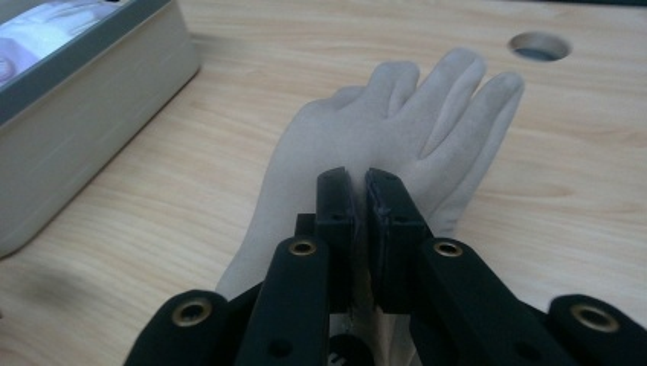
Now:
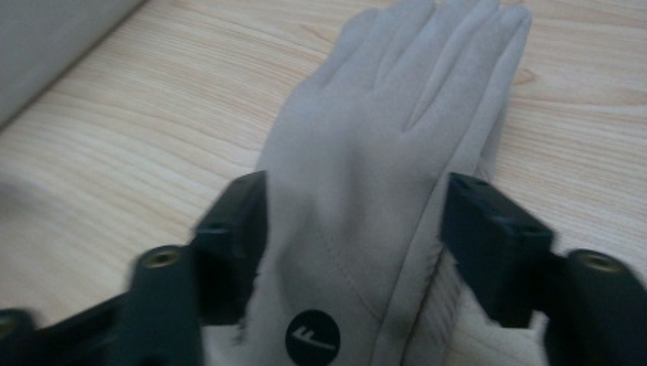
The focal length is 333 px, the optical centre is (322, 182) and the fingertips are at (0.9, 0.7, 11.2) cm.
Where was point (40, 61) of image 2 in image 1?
[86, 162]
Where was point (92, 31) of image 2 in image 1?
[127, 132]
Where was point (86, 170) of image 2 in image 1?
[130, 256]
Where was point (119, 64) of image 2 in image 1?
[151, 160]
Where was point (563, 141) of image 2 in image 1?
[508, 226]
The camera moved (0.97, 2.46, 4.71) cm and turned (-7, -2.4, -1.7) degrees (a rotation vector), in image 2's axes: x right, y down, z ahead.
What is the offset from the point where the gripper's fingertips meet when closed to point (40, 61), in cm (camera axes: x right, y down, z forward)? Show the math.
In image 1: (86, 162)
Lens distortion: small
With the camera's turn undone = (86, 162) rotated by (7, 2.4, 1.7) degrees = (104, 115)
Disparity in x = 104 − 40 = 64 px
Pixels from centre = 104 − 322 = -218 px
Depth = (focal length × move right − pixels from centre × move ahead) / disparity = (333 × 0.97 − (-218) × 4.71) / 64 = (323.01 − (-1026.78)) / 64 = 1349.79 / 64 = 21.1 cm
Right of the camera ≈ -18.1 cm
Down from the camera ≈ -7.8 cm
Offset = (right, down, depth) − fingertips = (-18.1, -7.8, 21.1) − (0.9, 0.7, 11.2) = (-19.0, -8.5, 9.9) cm
Between the fingers? no
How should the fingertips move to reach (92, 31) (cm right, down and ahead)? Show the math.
In image 1: (127, 132)
Lens distortion: small
With the camera's turn undone = (127, 132) rotated by (7, 2.4, 1.7) degrees = (143, 85)
Disparity in y = 85 − 31 = 54 px
Pixels from centre = 85 − 182 = -97 px
Depth = (focal length × move down − pixels from centre × move ahead) / disparity = (333 × 2.46 − (-97) × 4.71) / 54 = (819.18 − (-456.87)) / 54 = 1276.05 / 54 = 23.6 cm
Right of the camera ≈ -16.5 cm
Down from the camera ≈ -10.9 cm
Offset = (right, down, depth) − fingertips = (-16.5, -10.9, 23.6) − (0.9, 0.7, 11.2) = (-17.4, -11.6, 12.4) cm
Between the fingers? no
